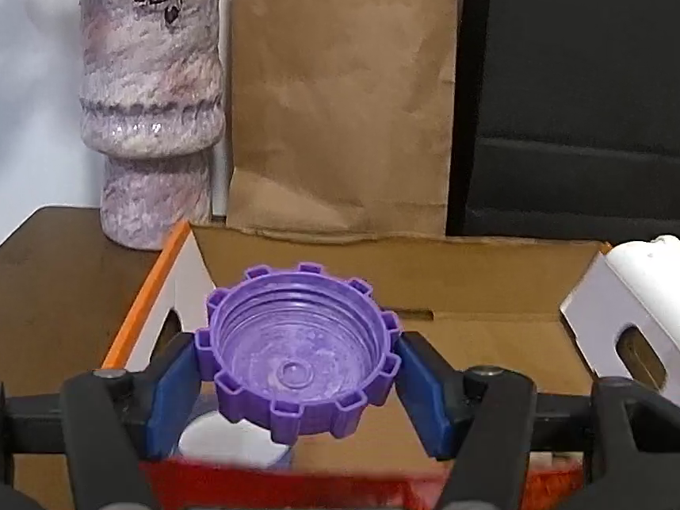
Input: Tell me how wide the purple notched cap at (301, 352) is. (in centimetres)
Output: 4.8 centimetres
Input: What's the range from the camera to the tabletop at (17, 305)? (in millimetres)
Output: Approximately 429 millimetres.
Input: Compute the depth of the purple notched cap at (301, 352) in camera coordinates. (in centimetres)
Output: Depth: 15.3 centimetres.
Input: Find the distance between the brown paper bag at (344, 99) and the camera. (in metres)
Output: Estimated at 0.515 metres.
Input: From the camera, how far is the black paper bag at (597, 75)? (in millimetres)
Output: It's 450 millimetres away.
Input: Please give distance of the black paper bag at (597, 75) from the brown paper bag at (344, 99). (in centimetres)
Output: It's about 22.4 centimetres.
